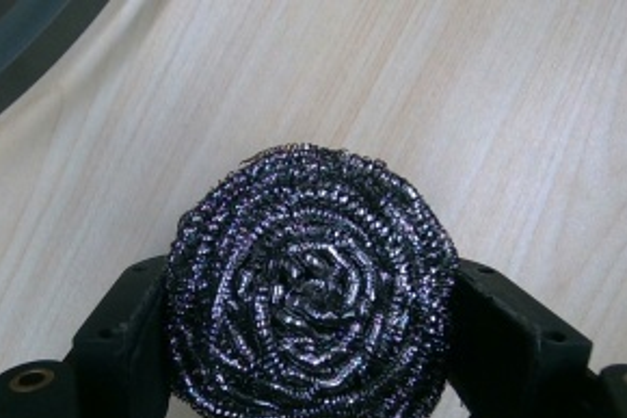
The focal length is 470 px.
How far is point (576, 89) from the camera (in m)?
0.148
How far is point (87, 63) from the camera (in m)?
0.150
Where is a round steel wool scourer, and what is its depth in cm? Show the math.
Pixel: (312, 265)
Endpoints: (167, 287), (449, 318)
Apparent size = sqrt((449 - 167)**2 + (318 - 287)**2) = 284 px
True size ~ 5.3 cm
Depth = focal length * true size / apparent size = 470 * 5.3 / 284 = 8.8 cm
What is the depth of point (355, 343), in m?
0.084
